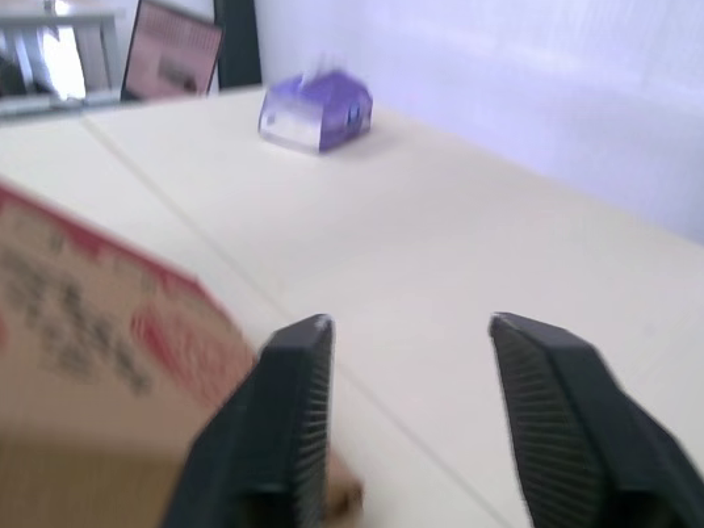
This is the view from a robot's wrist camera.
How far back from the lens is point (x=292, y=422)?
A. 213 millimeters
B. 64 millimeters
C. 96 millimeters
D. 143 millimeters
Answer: B
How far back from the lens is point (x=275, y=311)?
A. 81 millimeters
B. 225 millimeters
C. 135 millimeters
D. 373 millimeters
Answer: D
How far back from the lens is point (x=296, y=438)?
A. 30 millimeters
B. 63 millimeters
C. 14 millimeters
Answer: B
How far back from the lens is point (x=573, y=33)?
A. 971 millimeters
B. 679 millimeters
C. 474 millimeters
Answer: B
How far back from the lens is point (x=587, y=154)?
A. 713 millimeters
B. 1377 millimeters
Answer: A
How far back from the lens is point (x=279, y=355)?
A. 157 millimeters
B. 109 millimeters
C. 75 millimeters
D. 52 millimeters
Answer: C
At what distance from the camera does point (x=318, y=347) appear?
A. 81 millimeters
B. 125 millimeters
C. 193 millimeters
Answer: A
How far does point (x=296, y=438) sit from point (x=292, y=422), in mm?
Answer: 2 millimeters
